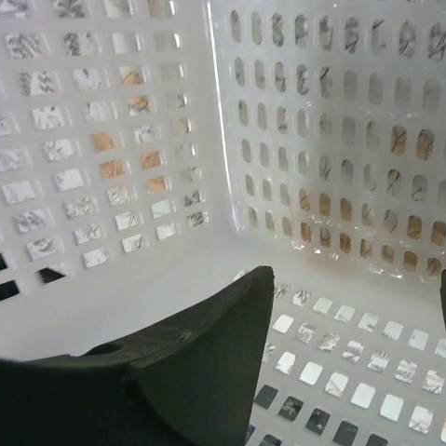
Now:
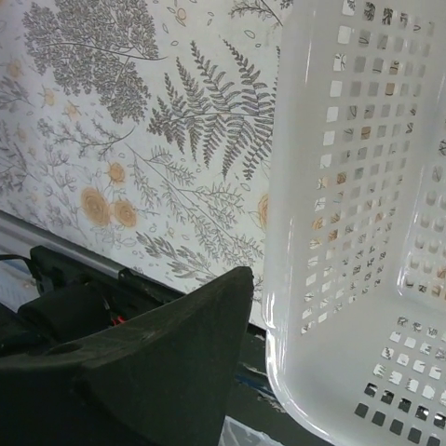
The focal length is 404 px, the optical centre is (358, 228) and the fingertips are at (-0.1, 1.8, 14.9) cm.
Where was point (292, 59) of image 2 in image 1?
out of view
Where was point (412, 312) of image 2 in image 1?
[260, 260]
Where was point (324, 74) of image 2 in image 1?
out of view
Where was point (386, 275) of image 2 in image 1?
[215, 206]
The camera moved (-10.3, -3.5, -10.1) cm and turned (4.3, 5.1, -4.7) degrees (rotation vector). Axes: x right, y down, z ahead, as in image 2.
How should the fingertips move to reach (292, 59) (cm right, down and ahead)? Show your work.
Same point in image 1: out of view, so can't triangulate
Estimated depth ≈ 15.6 cm
Right of the camera = (x - centre x) × depth / focal length = (292 - 358) × 15.6 / 404 = -2.5 cm
Down from the camera = (y - centre y) × depth / focal length = (59 - 228) × 15.6 / 404 = -6.5 cm
From the fingertips = (right, down, depth) - fingertips = (-2.5, -6.5, 15.6) - (-0.1, 1.8, 14.9) = (-2.4, -8.3, 0.7) cm
Between the fingers? no
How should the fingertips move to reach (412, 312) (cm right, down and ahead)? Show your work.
Same point in image 1: (260, 260)
Lens distortion: small
Without the rotation = (260, 260) rotated by (-4.3, -5.1, 4.7) degrees = (216, 282)
Shift in x = 216 - 412 = -196 px
Pixels from centre = 216 - 358 = -142 px
Depth = (focal length × move right - pixels from centre × move ahead) / shift = (404 × (-10.3) - (-142) × (-10.1)) / (-196) = (-4161.2 - 1434.2) / (-196) = -5595.4 / (-196) = 28.5 cm
Right of the camera = (x - centre x) × depth / focal length = (412 - 358) × 28.5 / 404 = 3.8 cm
Down from the camera = (y - centre y) × depth / focal length = (312 - 228) × 28.5 / 404 = 5.9 cm
From the fingertips = (right, down, depth) - fingertips = (3.8, 5.9, 28.5) - (-0.1, 1.8, 14.9) = (3.9, 4.1, 13.6) cm
Between the fingers? no
